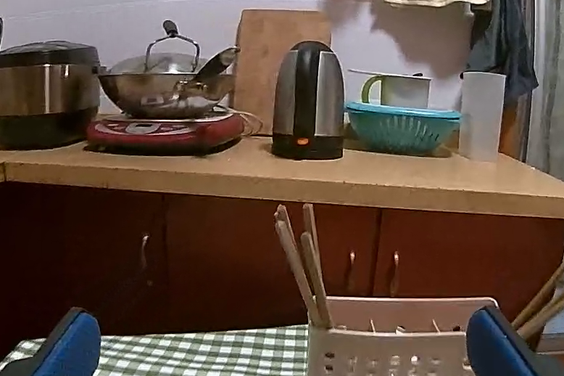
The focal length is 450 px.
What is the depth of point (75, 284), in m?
0.812
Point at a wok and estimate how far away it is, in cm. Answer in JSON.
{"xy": [166, 83], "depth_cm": 88.1}
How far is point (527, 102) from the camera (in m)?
1.272
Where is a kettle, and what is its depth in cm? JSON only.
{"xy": [309, 101], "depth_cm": 84.2}
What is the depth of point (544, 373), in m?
0.078
